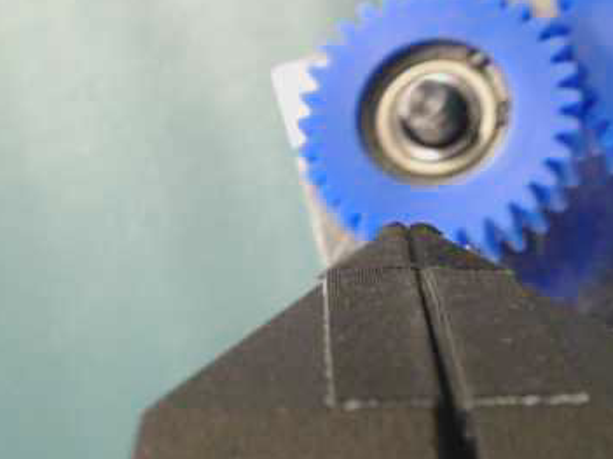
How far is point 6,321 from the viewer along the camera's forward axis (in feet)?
1.154

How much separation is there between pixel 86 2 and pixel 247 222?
0.097 metres

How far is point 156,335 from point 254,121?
70 millimetres

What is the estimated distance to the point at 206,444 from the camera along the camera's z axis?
0.089 meters

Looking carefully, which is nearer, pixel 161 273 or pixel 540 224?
pixel 540 224

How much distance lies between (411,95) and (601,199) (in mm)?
63

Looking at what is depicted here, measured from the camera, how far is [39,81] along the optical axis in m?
0.369

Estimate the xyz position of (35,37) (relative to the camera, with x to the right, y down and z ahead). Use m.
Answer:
(-0.088, -0.063, 0.374)

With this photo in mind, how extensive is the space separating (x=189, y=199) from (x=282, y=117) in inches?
1.46

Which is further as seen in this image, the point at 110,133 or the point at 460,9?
the point at 110,133

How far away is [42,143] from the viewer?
0.363m

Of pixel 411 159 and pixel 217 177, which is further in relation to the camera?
pixel 217 177

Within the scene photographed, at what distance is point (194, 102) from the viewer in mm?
348

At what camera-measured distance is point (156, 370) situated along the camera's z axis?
1.083ft

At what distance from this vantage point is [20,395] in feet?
1.127

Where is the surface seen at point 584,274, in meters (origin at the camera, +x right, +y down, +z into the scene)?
(0.068, 0.011, 0.274)

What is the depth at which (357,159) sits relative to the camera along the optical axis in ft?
0.809

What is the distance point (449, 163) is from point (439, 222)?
0.049ft

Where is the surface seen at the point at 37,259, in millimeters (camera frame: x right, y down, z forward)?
(-83, 9, 354)

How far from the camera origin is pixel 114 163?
0.352m

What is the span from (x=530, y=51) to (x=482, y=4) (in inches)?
0.62
